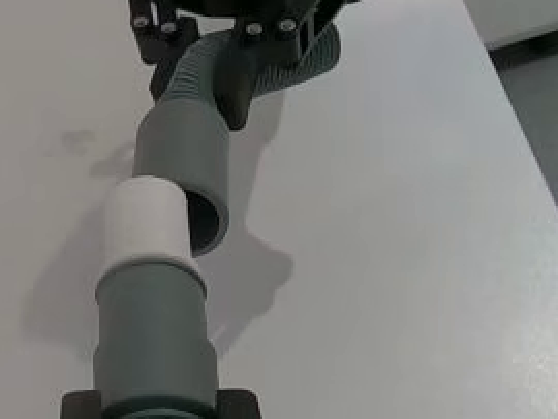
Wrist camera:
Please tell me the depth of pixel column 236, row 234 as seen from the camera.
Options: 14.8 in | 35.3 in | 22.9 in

14.8 in

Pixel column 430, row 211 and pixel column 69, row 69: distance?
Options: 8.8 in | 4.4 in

8.8 in

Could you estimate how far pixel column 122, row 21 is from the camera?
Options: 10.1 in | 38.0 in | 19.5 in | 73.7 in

19.5 in

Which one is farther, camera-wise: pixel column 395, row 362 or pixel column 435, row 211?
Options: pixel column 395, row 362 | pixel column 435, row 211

pixel column 435, row 211

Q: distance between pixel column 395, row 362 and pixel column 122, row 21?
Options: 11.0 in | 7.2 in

11.0 in

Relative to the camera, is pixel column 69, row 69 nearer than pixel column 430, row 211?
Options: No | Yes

No

